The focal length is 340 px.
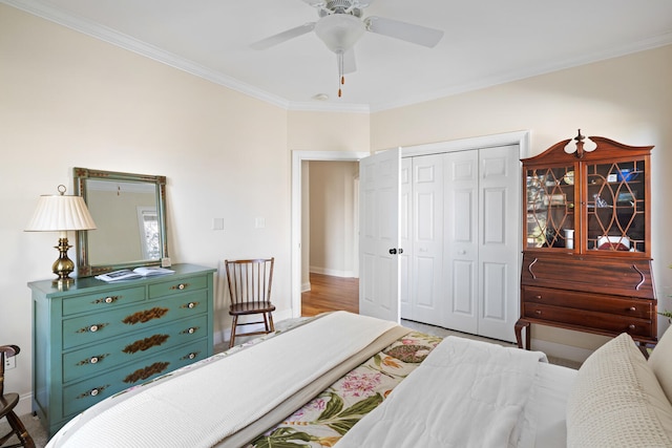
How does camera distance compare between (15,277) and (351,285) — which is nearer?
(15,277)

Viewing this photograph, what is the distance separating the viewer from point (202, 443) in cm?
90

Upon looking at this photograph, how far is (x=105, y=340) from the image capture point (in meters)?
2.05

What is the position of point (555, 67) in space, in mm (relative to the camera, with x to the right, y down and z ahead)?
(1927, -1370, 2941)

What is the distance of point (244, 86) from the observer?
3.43 m

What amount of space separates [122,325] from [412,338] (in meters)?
1.79

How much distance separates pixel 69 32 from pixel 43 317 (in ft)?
6.17

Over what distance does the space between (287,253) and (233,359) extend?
262 cm

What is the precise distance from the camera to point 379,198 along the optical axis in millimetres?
3668

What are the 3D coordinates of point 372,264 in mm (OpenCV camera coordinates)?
(410, 463, 3799)

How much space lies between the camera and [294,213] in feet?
13.1

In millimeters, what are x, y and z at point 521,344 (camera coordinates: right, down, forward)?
(1529, 996, 2770)

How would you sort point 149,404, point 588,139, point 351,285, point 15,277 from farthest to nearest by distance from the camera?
point 351,285 > point 588,139 > point 15,277 > point 149,404

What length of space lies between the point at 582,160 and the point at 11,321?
4041 millimetres

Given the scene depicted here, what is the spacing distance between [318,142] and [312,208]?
128 inches

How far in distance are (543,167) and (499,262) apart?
3.32ft

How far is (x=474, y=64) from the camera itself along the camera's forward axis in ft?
9.75

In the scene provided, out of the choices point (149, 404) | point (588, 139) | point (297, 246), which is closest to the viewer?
point (149, 404)

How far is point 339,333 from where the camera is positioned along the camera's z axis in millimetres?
1719

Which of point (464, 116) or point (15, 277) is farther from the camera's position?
point (464, 116)

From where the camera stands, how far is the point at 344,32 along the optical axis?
1735mm

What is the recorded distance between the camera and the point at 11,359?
2.05m
